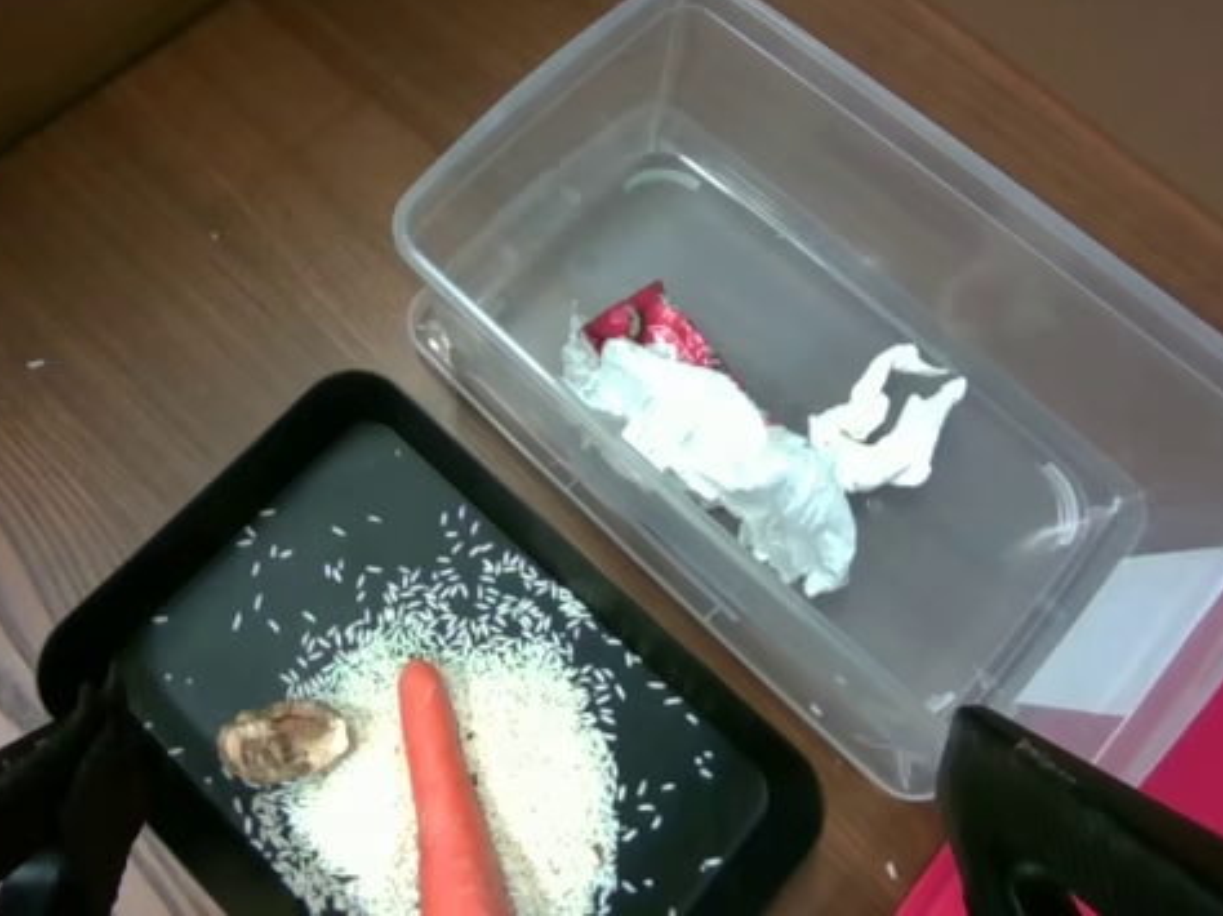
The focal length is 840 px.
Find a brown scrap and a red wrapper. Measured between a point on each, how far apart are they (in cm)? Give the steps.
Brown scrap: at (285, 744), depth ≈ 32.4 cm
Red wrapper: at (648, 326), depth ≈ 39.3 cm
Difference across the image ≈ 22.8 cm
Depth difference = 39.3 - 32.4 = 6.9 cm
Total distance = √(difference across the image² + depth difference²) = √(22.8² + 6.9²) = 23.8 cm
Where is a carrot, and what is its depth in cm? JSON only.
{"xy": [450, 814], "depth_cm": 32.4}
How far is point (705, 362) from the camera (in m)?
0.40
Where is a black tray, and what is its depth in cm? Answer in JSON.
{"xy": [181, 636], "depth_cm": 36.7}
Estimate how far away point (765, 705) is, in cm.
36.3
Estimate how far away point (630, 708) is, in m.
0.36
